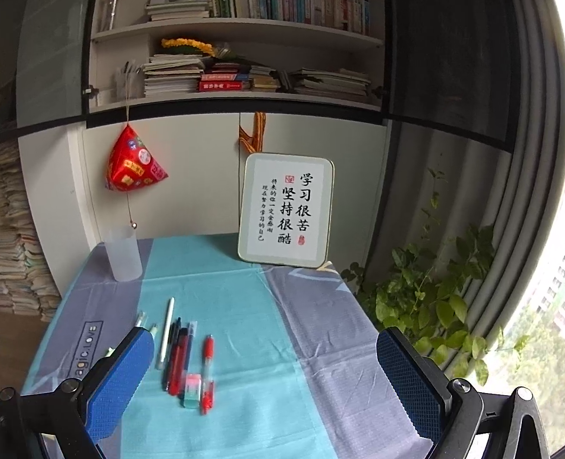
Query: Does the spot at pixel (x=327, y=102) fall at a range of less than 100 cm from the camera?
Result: yes
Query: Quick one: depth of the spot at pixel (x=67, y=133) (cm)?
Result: 57.0 cm
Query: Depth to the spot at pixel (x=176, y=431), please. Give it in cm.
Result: 22.7 cm
